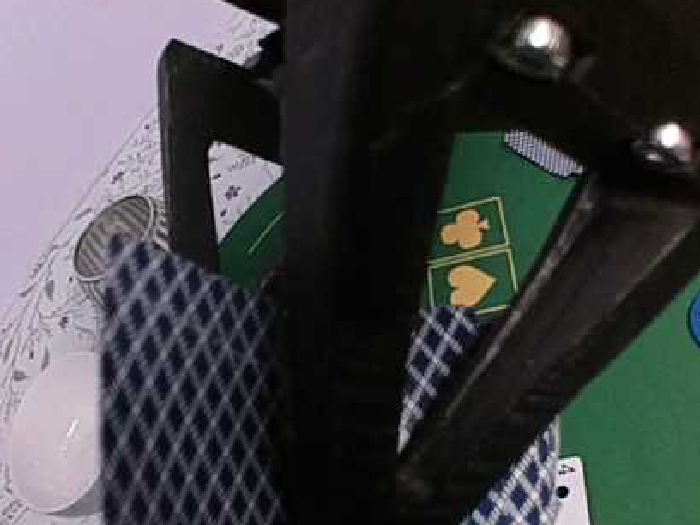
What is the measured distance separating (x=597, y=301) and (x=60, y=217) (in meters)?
0.664

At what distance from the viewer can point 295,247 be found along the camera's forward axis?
2.30 inches

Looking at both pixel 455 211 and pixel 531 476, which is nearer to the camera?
pixel 531 476

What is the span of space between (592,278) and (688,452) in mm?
251

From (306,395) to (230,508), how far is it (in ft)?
0.062

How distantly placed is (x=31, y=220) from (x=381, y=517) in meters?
0.639

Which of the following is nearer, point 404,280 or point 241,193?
point 404,280

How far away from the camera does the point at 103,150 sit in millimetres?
650

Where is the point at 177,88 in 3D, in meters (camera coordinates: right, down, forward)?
(-0.037, -0.037, 0.118)

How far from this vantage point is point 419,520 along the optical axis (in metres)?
0.069

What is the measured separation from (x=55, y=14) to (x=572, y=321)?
2.176 ft

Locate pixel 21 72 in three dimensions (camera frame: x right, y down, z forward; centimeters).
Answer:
(-35.4, -20.2, 54.0)

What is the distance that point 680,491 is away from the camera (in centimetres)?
24.4

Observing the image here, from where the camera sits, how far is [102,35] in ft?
1.993

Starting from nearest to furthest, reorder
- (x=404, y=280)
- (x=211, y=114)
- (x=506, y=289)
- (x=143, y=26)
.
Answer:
(x=404, y=280), (x=211, y=114), (x=506, y=289), (x=143, y=26)

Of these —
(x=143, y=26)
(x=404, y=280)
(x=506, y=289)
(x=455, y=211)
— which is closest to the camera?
(x=404, y=280)

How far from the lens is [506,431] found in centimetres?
6.9

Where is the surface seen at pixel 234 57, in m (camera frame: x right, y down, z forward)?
(-0.144, -0.250, 0.678)

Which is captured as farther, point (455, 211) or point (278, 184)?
point (278, 184)

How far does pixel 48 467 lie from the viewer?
14.53 inches

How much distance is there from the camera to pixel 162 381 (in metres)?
0.065

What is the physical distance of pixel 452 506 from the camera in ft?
0.228

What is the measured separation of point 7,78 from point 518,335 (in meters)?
0.631
